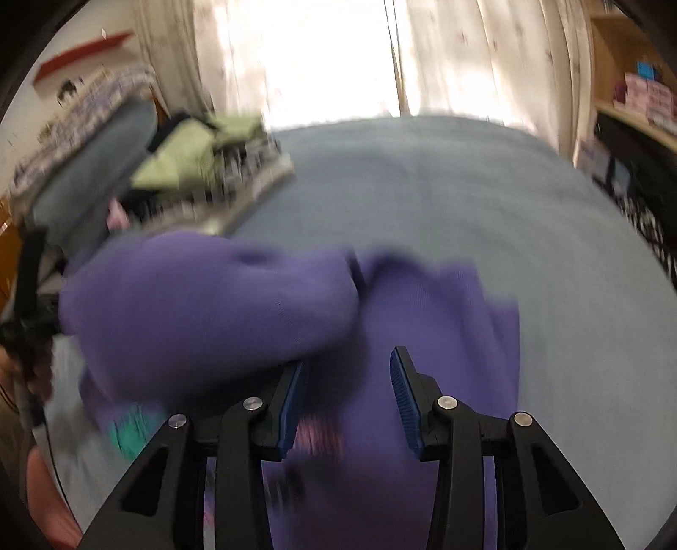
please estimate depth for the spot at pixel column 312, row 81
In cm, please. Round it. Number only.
114

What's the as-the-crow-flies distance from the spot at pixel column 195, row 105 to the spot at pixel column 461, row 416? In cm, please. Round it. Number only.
199

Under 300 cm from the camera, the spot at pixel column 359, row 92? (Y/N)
Y

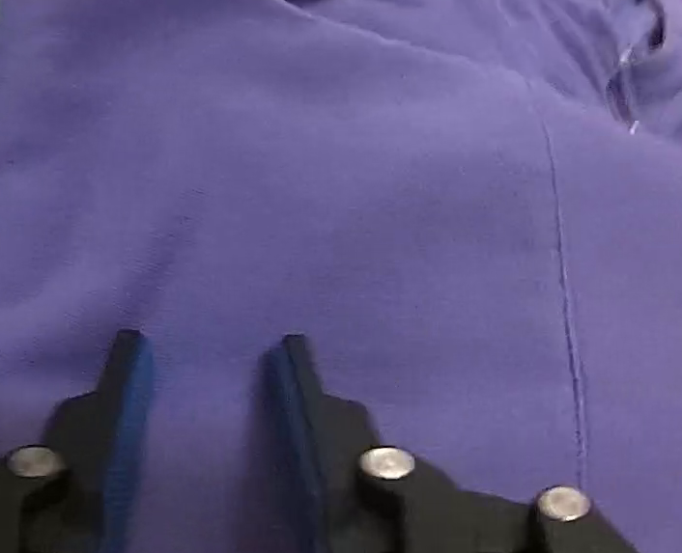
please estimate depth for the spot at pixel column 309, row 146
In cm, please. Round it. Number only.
15

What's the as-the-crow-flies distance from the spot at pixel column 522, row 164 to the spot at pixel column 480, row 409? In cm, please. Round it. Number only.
7

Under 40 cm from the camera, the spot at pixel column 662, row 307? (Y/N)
Y

